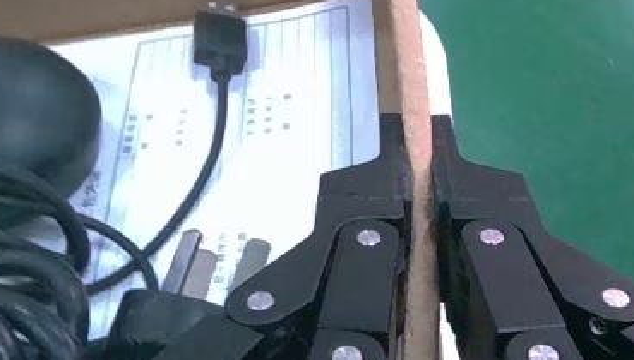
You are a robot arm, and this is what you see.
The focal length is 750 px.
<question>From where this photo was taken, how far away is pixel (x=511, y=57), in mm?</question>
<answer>1263 millimetres, roughly.</answer>
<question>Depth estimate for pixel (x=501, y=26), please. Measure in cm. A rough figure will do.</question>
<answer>Close to 130 centimetres.</answer>
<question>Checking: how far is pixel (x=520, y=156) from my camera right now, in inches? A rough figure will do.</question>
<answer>Approximately 46 inches.</answer>
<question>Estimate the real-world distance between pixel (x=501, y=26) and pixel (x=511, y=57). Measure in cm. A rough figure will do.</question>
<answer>Estimated: 7 centimetres.</answer>
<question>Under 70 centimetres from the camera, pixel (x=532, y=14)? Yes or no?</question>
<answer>no</answer>
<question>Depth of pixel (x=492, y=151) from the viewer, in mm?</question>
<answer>1177 millimetres or so.</answer>
